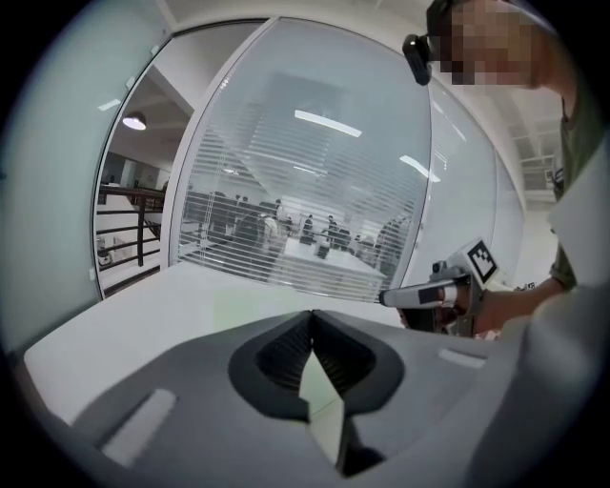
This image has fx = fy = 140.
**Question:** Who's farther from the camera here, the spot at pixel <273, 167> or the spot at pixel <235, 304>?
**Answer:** The spot at pixel <273, 167>

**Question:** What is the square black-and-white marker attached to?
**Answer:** It's on the device the person at the right is holding.

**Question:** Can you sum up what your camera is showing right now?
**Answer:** I see my dark gripper jaws over a white table in an office-like space, with a person at the right holding a device that has a square black-and-white marker, and glass panels with blinds behind.

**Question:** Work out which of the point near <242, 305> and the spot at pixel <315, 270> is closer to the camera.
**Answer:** The point near <242, 305>

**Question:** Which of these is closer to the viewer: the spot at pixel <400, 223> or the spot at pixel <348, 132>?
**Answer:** The spot at pixel <348, 132>

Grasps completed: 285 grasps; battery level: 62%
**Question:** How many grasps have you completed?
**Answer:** I have completed 285 grasps.

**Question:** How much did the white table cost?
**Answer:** I can't tell the table's price from a photo.

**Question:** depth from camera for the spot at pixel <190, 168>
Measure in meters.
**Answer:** About 0.436 m

